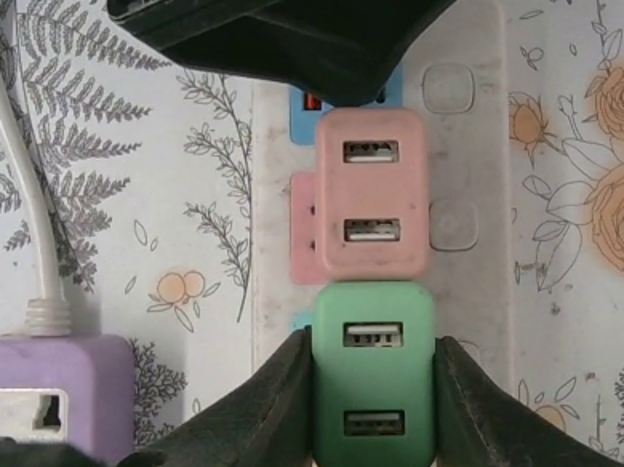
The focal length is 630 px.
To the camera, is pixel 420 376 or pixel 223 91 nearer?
pixel 420 376

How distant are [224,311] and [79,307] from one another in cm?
5.0

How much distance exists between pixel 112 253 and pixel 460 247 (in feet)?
0.390

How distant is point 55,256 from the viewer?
0.724ft

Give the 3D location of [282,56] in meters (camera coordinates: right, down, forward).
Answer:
(-0.007, -0.043, 0.158)

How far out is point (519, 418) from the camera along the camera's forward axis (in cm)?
8.8

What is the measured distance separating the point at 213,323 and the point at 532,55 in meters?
0.145

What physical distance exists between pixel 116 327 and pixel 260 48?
0.381ft

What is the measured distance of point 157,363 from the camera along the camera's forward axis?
21.8 cm

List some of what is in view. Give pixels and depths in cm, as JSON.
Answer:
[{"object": "purple strip", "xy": [29, 399], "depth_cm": 19.0}, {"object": "green plug", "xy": [373, 367], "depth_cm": 12.8}, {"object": "pink plug", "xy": [373, 191], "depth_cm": 14.0}]

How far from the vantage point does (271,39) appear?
0.152 m

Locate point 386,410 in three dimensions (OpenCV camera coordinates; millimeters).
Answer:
(15, 36, 126)

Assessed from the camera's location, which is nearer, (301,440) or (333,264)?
(301,440)

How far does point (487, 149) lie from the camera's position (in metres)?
0.186

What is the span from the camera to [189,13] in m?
0.117

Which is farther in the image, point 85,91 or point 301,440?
point 85,91

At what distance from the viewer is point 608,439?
20.0 cm

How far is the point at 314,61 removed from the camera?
0.527 ft
